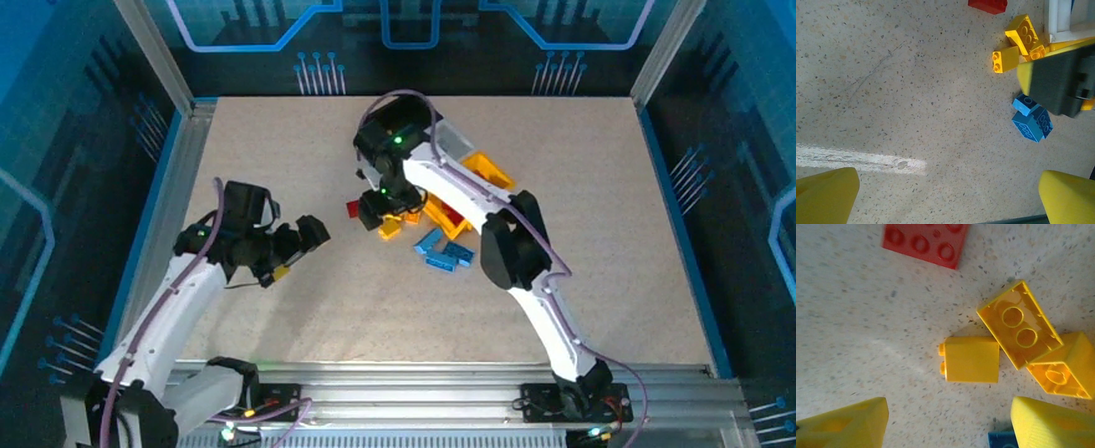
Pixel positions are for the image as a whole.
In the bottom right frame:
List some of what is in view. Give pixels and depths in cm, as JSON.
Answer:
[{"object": "hollow upturned yellow brick", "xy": [1020, 324], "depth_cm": 11.1}, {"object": "small glossy yellow plastic brick", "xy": [972, 359], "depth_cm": 12.9}]

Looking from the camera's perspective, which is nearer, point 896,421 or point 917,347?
point 917,347

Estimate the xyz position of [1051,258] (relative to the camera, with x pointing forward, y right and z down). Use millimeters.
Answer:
(116, 67, -51)

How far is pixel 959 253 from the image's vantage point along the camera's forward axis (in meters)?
0.108

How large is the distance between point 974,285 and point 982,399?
94mm

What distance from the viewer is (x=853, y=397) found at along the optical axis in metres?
0.177

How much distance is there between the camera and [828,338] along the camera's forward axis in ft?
0.525

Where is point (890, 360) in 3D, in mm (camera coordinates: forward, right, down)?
(158, -48, 20)

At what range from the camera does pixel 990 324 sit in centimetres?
11.3

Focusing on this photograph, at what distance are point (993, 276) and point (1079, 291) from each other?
56mm

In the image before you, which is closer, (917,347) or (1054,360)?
(1054,360)

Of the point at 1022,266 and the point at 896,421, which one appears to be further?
the point at 896,421

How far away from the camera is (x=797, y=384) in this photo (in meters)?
0.182

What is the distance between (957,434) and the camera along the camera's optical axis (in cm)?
17.3

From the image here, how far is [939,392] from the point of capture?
0.160 m

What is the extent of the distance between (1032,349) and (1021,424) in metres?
0.050

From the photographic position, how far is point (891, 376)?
163mm
